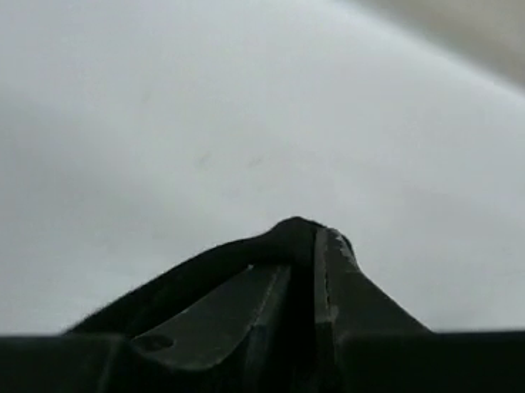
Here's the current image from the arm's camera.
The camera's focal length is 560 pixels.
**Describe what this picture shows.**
A black, angular object, likely part of the gripper, rises from the bottom edge in front of a blurry, pale, mostly plain surface, with a beige-grey area in the top right corner.

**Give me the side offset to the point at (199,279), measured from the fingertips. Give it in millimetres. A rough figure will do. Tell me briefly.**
From here, 19 millimetres to the left.

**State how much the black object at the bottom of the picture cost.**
I can't tell its price from a photo.

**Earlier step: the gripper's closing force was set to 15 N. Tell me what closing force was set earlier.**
The closing force was set to 15 N.

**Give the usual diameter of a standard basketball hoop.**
About 46 cm (18 inches)

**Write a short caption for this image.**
Dark gripper against a pale surface

